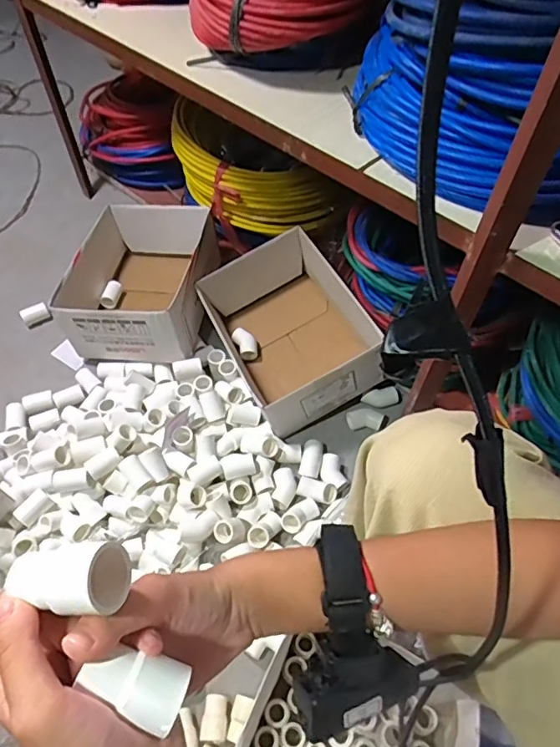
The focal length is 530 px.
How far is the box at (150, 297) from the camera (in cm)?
101.3
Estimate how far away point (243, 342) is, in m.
0.963
